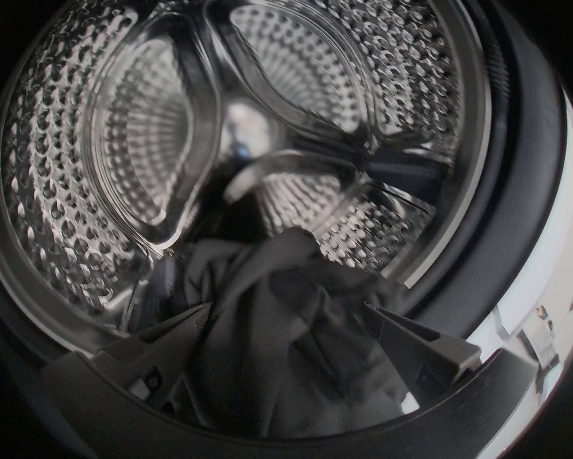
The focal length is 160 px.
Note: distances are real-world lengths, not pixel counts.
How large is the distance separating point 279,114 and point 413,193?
24.9cm

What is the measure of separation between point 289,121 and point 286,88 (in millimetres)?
52

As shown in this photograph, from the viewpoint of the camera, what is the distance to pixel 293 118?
0.201 m

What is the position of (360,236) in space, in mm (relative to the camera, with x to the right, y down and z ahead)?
(150, 16, 293)

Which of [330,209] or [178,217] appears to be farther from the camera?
[330,209]

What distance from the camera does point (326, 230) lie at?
1.147 feet

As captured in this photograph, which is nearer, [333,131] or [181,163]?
[181,163]

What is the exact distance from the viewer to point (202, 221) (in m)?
0.232

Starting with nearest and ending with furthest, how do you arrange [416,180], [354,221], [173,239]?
[416,180], [173,239], [354,221]

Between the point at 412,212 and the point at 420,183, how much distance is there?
0.064m

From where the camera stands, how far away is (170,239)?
0.229 m

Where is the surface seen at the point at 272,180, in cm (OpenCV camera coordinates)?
(-2.2, -7.9, 24.3)

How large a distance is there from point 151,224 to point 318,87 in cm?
35.8

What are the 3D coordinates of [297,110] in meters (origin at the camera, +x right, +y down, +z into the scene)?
(0.017, -0.179, 0.199)

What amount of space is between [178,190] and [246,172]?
10.2cm

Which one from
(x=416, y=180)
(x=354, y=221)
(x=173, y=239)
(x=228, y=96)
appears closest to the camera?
(x=228, y=96)

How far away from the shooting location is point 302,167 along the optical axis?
0.255 metres

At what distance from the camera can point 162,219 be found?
0.209 m

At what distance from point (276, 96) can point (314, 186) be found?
172mm

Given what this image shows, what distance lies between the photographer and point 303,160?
246 millimetres

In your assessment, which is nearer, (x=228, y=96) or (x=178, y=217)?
(x=228, y=96)

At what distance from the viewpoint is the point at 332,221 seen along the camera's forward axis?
0.347 meters

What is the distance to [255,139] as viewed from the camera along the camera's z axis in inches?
7.60
